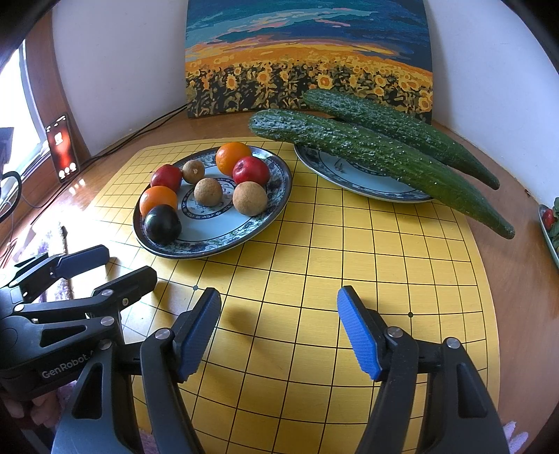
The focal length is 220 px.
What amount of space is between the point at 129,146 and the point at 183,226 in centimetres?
35.0

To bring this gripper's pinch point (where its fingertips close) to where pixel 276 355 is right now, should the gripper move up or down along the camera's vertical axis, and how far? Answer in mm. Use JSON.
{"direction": "down", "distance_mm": 30}

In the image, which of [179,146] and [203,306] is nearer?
[203,306]

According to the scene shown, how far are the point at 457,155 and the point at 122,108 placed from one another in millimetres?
633

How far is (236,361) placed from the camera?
0.342ft

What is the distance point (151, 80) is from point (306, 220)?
507mm

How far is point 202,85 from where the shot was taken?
332mm

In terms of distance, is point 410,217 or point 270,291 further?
point 410,217

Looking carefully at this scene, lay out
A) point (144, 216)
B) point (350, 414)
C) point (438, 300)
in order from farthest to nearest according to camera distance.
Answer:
1. point (144, 216)
2. point (438, 300)
3. point (350, 414)

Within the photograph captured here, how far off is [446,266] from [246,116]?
1.204ft

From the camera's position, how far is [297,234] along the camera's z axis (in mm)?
159

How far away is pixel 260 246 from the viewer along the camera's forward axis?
0.505 ft

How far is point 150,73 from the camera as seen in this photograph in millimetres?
325

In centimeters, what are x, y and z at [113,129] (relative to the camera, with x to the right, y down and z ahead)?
(-41.4, -26.0, 36.5)

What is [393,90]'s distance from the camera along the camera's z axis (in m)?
0.29

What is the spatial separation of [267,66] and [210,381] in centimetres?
43.9

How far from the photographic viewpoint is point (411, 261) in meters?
0.14

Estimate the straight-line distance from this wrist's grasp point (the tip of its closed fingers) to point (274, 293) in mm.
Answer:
5

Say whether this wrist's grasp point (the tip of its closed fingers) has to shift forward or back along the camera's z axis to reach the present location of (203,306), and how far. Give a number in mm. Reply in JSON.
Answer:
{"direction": "back", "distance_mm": 38}

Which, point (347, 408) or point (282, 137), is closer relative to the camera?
point (347, 408)

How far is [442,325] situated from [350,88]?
0.38 m

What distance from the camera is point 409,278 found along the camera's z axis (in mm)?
128

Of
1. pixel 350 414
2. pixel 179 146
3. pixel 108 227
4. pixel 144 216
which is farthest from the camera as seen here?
pixel 179 146

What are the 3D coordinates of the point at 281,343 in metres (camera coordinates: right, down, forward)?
(0.000, 0.061, 0.110)

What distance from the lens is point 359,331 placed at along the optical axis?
0.262 ft

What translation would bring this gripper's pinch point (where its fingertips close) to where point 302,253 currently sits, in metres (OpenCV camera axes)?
(0.014, -0.023, 0.019)

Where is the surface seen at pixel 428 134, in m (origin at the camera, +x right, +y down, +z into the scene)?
(0.156, -0.105, 0.170)
